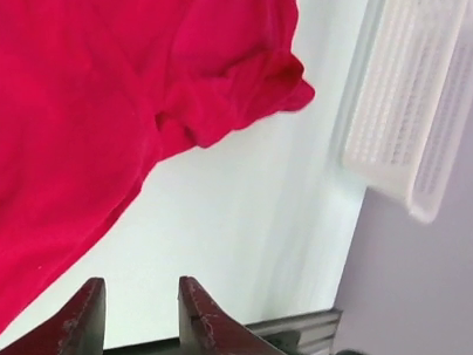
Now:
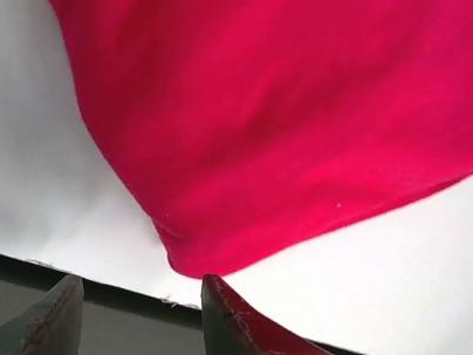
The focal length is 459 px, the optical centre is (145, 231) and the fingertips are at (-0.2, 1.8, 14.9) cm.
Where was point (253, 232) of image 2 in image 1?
out of view
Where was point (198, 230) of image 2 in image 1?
out of view
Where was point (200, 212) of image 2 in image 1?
out of view
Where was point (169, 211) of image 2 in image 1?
out of view
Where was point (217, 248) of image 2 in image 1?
out of view
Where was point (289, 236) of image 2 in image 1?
[21, 296]
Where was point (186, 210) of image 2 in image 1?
out of view
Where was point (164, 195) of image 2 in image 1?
out of view
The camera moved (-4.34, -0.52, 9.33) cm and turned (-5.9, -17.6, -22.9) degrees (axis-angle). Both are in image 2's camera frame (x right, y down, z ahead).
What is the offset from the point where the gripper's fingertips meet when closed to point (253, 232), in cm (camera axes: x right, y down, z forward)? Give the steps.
Match in image 1: out of view, so can't triangulate
Depth by eye ≈ 15.4 cm
Right of the camera = (x - centre x) · depth / focal length = (253 - 145) · 15.4 / 459 = 3.6 cm
Down from the camera = (y - centre y) · depth / focal length = (232 - 231) · 15.4 / 459 = 0.0 cm
From the fingertips = (right, down, depth) - fingertips = (3.6, 0.0, 15.4) - (-0.2, 1.8, 14.9) = (3.8, -1.8, 0.5) cm
Between the fingers? no
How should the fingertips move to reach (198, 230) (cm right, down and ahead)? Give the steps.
Match in image 1: out of view, so can't triangulate
Depth by eye ≈ 15.0 cm
Right of the camera = (x - centre x) · depth / focal length = (198 - 145) · 15.0 / 459 = 1.7 cm
Down from the camera = (y - centre y) · depth / focal length = (230 - 231) · 15.0 / 459 = 0.0 cm
From the fingertips = (right, down, depth) - fingertips = (1.7, 0.0, 15.0) - (-0.2, 1.8, 14.9) = (1.9, -1.8, 0.1) cm
Between the fingers? maybe
